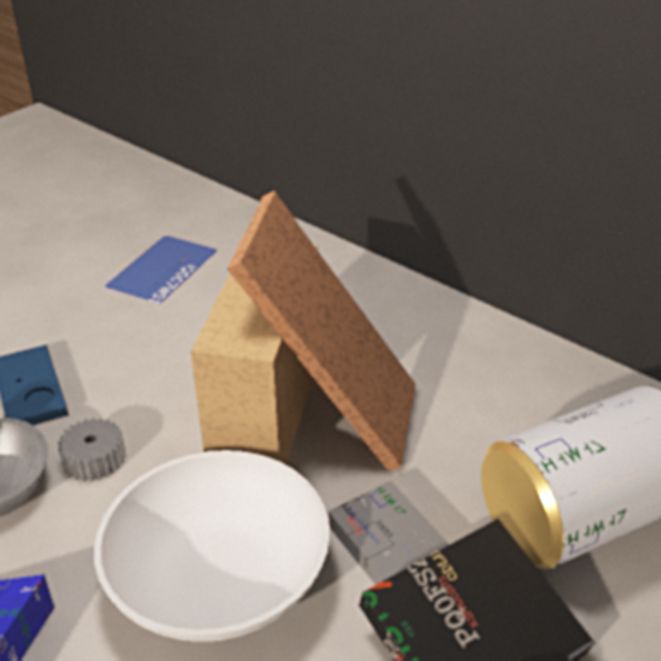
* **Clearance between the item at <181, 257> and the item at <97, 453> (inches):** 5.9
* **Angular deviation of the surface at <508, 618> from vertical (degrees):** 77
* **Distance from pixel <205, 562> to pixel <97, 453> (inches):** 4.1
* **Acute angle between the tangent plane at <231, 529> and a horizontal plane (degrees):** 2
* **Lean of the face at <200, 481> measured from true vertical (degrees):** 36
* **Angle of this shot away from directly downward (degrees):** 52
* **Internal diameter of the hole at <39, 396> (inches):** 0.8
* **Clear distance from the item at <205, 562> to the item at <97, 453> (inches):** 1.8
